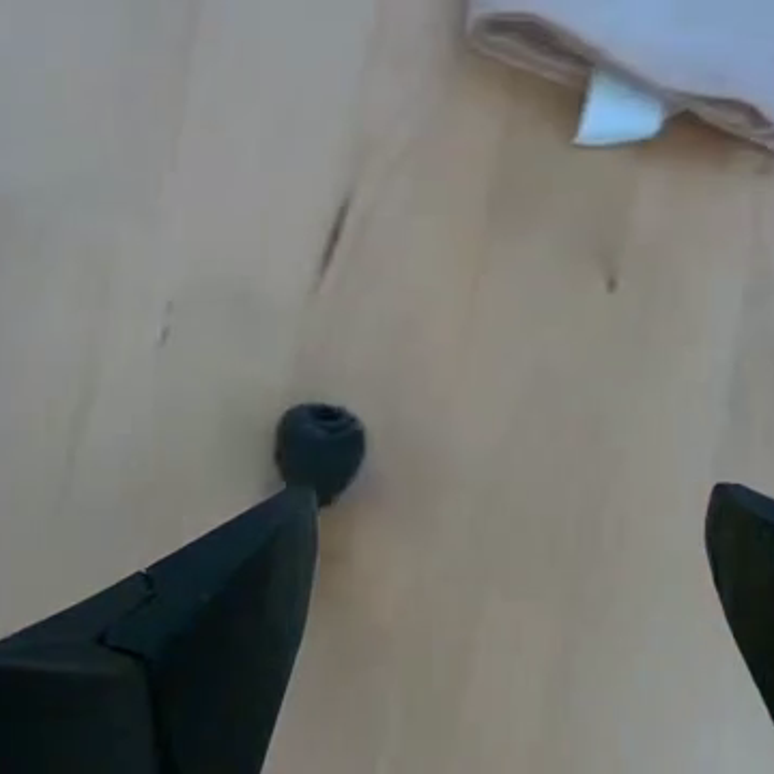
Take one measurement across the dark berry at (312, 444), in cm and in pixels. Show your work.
Real size ≈ 2.4 cm
Edge pixels: (278, 421), (355, 473)
Size in the image = sqrt((355 - 278)^2 + (473 - 421)^2) = 93 px
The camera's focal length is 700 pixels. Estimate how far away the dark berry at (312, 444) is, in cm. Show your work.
Depth = focal length * real size / size in the image = 700 * 2.4 / 93 = 18.1 cm
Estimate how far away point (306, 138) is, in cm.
19.7
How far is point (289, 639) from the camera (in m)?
0.092
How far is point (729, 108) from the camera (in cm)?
22.9
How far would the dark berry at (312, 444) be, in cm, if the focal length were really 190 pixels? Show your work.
Depth = focal length * real size / size in the image = 190 * 2.4 / 93 = 4.9 cm
